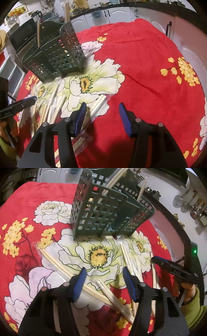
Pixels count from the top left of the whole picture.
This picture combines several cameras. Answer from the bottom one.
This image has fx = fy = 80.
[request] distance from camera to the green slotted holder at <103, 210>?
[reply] 118 mm
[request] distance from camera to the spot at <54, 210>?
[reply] 152 mm
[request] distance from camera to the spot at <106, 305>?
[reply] 102 mm
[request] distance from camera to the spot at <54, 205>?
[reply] 160 mm
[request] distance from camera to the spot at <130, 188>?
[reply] 150 mm
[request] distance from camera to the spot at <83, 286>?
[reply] 105 mm
